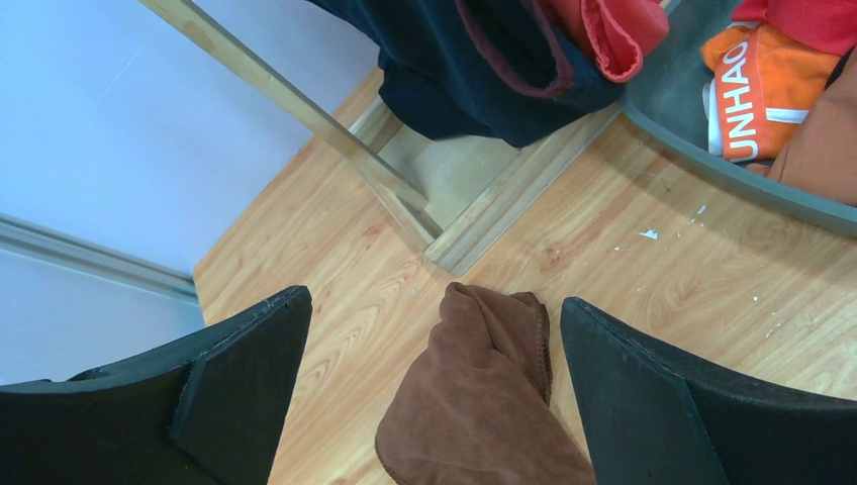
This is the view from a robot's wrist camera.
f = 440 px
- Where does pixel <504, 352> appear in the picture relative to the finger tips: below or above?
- In the picture, pixel <504, 352> is below the finger tips.
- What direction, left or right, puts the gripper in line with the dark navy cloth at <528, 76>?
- From what I can see, right.
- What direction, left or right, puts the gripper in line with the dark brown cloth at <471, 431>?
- From what I can see, right.
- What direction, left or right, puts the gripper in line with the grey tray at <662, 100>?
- From what I can see, right.
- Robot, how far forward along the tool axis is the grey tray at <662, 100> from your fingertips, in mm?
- The grey tray at <662, 100> is 270 mm ahead.
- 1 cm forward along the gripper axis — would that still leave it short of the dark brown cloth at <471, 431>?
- Yes.
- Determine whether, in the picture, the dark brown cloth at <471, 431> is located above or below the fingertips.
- In the picture, the dark brown cloth at <471, 431> is below the fingertips.
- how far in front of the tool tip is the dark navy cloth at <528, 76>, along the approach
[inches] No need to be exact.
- Around 6 in to go.
